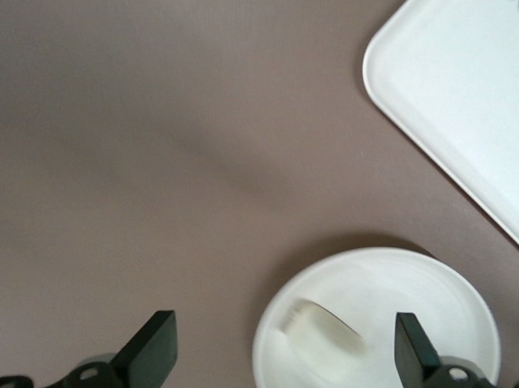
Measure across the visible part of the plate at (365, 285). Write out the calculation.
True span: about 19.2 cm
Edge pixels: (253, 366), (482, 299)
Span in pixels = sqrt((482 - 253)^2 + (366 - 299)^2) = 239 px
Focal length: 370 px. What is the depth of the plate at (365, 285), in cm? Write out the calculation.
Distance = focal length * true span / span in pixels = 370 * 19.2 / 239 = 29.7 cm
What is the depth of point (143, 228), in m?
0.308
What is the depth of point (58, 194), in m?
0.303
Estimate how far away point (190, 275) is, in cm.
31.5
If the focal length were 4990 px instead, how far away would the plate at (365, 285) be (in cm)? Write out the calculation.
Distance = focal length * true span / span in pixels = 4990 * 19.2 / 239 = 400.9 cm
